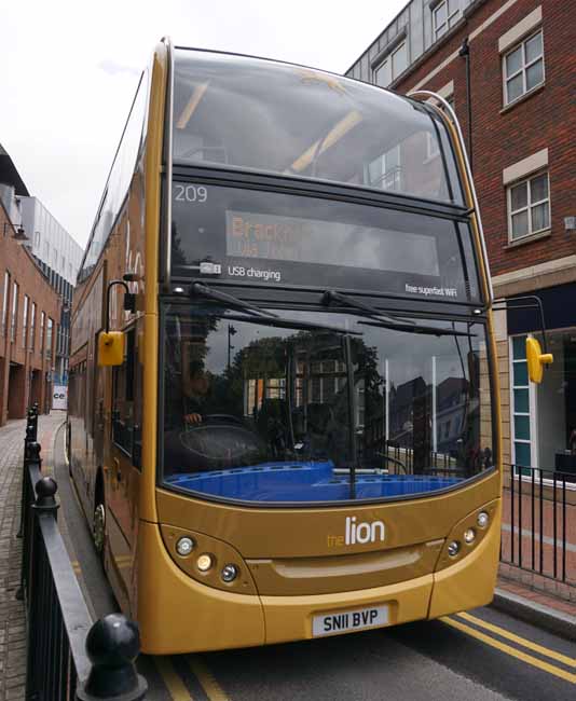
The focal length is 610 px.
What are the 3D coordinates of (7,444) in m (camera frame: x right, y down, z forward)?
(-9.48, 3.18, 20.50)

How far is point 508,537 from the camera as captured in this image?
7.76 metres

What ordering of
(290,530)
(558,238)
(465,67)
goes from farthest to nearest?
(465,67), (558,238), (290,530)

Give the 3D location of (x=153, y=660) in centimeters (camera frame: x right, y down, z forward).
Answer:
(-96, 221, 434)

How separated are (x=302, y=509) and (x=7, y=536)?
5.11m

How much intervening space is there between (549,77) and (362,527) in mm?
11597

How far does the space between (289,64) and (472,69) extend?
11339 mm

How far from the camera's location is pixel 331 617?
3.85 metres

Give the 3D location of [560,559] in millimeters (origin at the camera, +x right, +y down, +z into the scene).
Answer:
(3048, 2335, 6801)

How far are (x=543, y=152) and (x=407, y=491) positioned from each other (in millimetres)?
10391

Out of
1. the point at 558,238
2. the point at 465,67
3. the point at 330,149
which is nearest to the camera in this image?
the point at 330,149

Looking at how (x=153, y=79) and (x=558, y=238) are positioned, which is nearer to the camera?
(x=153, y=79)

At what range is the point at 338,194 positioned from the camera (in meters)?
4.41

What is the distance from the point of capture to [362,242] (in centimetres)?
441

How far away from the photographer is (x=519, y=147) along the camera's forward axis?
42.5ft

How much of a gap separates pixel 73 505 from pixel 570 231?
1028 centimetres

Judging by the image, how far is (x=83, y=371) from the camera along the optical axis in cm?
968

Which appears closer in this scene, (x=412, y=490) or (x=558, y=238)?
(x=412, y=490)

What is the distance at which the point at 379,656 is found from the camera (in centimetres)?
442

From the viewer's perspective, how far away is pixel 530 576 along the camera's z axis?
6168mm

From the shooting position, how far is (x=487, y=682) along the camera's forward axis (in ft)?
13.3

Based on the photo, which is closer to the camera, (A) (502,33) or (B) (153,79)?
(B) (153,79)

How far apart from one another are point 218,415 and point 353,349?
1040 millimetres
